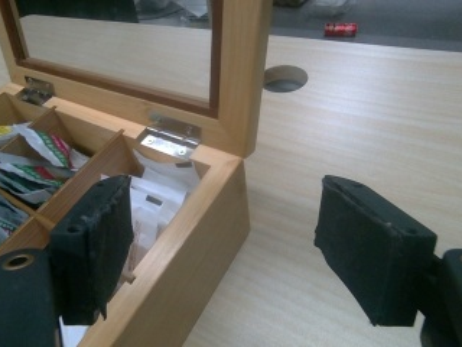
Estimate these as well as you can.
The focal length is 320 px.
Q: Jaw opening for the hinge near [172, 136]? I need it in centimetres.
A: 2
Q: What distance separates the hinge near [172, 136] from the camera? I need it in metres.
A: 0.19
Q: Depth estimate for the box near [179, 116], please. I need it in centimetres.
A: 18
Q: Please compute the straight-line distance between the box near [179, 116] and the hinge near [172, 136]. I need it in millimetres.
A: 14
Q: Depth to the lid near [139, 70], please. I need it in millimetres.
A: 195
